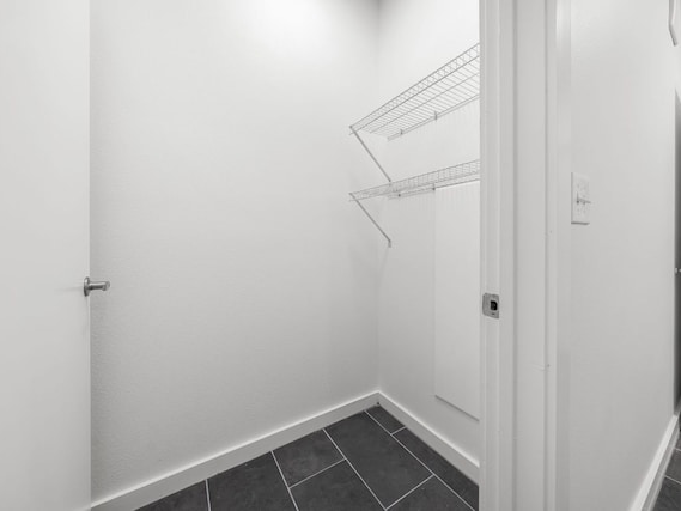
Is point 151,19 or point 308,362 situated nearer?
point 151,19

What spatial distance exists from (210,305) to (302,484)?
88 cm

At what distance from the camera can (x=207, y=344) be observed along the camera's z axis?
4.42 feet

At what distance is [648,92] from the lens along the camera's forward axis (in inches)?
38.5

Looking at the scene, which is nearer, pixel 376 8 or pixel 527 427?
pixel 527 427

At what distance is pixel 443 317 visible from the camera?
1437 mm

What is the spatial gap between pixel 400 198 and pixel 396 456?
4.50 ft

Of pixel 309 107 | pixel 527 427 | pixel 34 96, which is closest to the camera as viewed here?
pixel 527 427

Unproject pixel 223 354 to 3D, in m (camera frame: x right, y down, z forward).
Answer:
(-0.55, 0.47, 1.38)

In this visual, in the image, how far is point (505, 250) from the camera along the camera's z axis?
1.87 ft

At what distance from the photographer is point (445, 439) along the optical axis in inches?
55.9

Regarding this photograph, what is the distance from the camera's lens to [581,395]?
644 mm

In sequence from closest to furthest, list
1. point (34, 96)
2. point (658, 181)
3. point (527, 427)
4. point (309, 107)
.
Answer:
point (527, 427)
point (34, 96)
point (658, 181)
point (309, 107)

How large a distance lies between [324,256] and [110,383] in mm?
1067

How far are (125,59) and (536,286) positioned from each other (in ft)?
5.22

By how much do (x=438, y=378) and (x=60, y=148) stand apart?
5.49 feet

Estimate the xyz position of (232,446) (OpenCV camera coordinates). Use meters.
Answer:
(-0.51, 0.91, 1.40)

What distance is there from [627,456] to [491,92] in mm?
1226

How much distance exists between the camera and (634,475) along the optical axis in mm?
988

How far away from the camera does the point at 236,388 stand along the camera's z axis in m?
1.41

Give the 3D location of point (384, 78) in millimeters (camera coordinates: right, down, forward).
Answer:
(281, -1106, 1799)

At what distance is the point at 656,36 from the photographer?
1.05m
